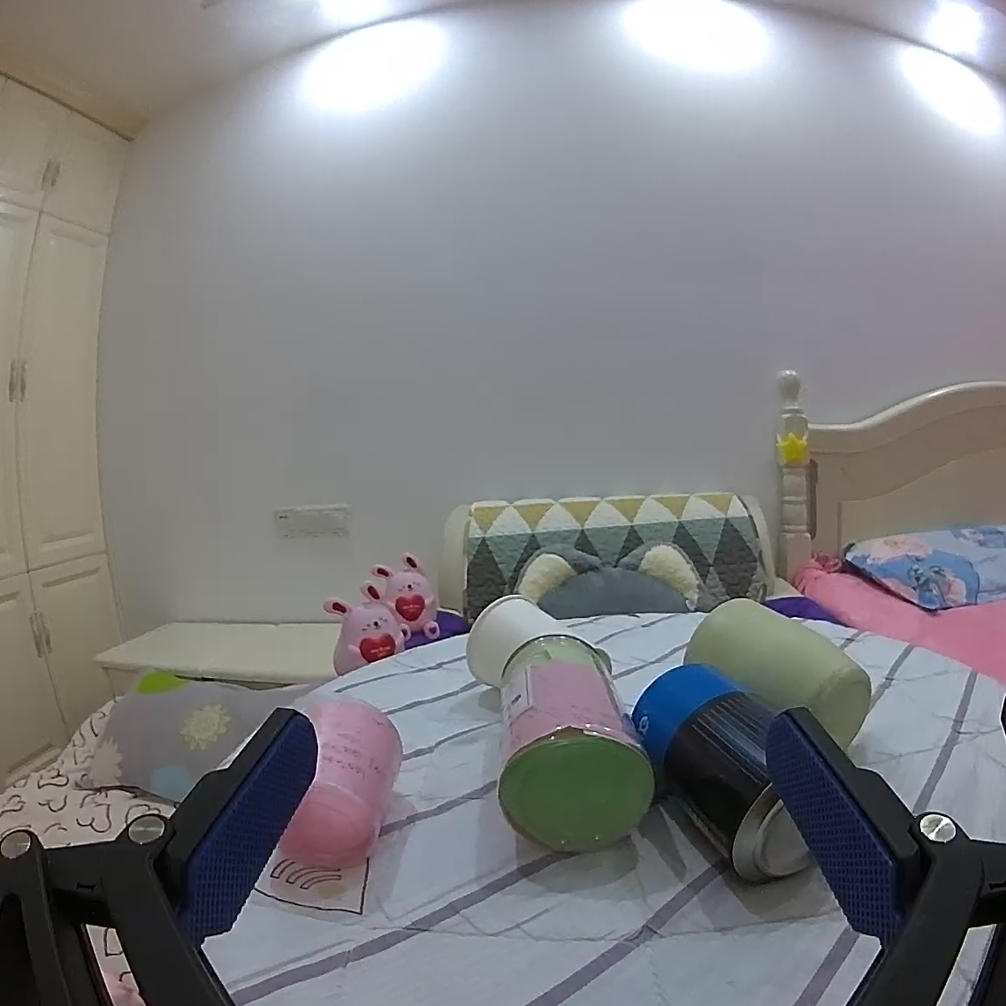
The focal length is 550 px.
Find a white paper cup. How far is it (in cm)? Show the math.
Position in the image: (513, 621)
Edges: (468, 664), (542, 611)
Apparent size = sqrt((542 - 468)^2 + (664 - 611)^2) = 91 px
True size ≈ 6.5 cm
Distance = focal length * true size / apparent size = 550 * 6.5 / 91 = 39.3 cm
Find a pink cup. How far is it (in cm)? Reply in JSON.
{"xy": [331, 832], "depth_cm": 19.7}
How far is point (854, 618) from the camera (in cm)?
93.1
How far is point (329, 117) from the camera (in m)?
1.170
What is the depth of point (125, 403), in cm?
141.0
